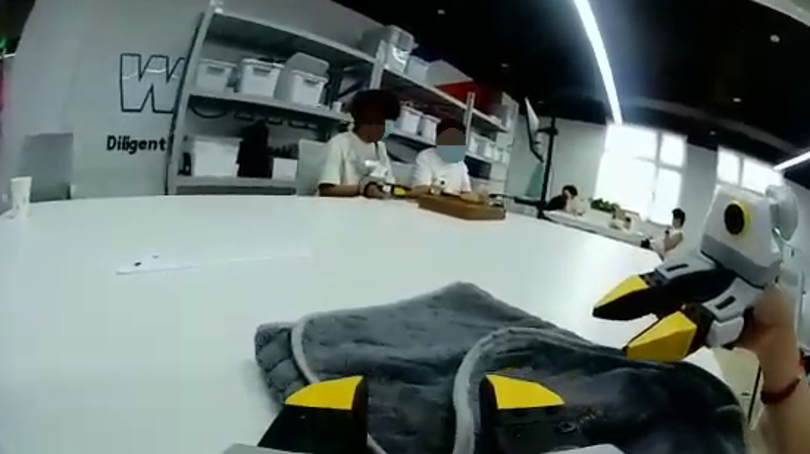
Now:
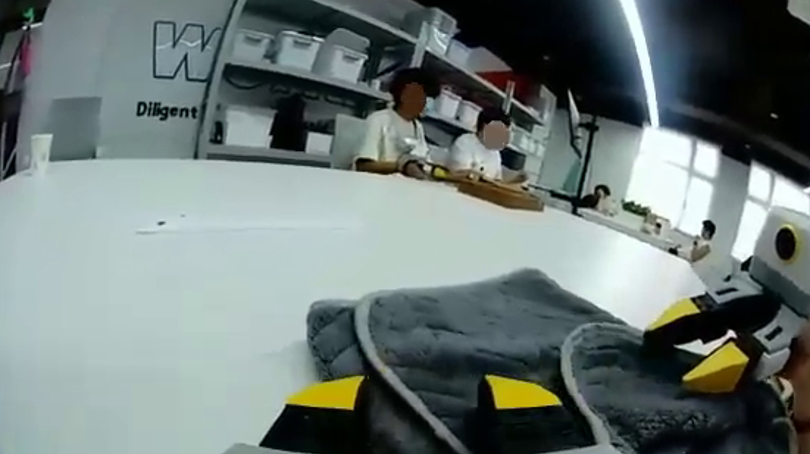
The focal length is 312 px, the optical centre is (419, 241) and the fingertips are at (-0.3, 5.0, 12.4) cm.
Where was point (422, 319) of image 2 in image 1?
[350, 335]
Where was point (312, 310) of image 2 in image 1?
[258, 332]
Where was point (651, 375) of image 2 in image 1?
[567, 371]
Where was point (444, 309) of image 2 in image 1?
[371, 325]
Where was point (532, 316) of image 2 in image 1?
[457, 326]
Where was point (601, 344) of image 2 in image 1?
[513, 347]
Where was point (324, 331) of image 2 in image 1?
[266, 348]
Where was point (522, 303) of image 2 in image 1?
[450, 315]
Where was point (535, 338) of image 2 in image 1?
[448, 345]
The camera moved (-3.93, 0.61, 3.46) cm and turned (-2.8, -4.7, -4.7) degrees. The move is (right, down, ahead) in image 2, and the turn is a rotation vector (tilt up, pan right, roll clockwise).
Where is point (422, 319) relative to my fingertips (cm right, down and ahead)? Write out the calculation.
Same point in image 1: (350, 335)
Lens distortion: too large to triangulate
Estimated depth: about 18.3 cm
Right of the camera = (x - centre x) * depth / focal length = (422 - 419) * 18.3 / 312 = 0.2 cm
Down from the camera = (y - centre y) * depth / focal length = (319 - 241) * 18.3 / 312 = 4.6 cm
Offset = (right, down, depth) - fingertips = (0.2, 4.6, 18.3) - (-0.3, 5.0, 12.4) = (0.5, -0.4, 5.9) cm
Between the fingers? no
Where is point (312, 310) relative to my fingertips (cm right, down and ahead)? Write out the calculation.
Same point in image 1: (258, 332)
Lens distortion: too large to triangulate
Estimated depth: about 16.0 cm
Right of the camera: about -5.9 cm
Down from the camera: about 3.8 cm
Offset = (right, down, depth) - fingertips = (-5.9, 3.8, 16.0) - (-0.3, 5.0, 12.4) = (-5.6, -1.2, 3.6) cm
Between the fingers? no
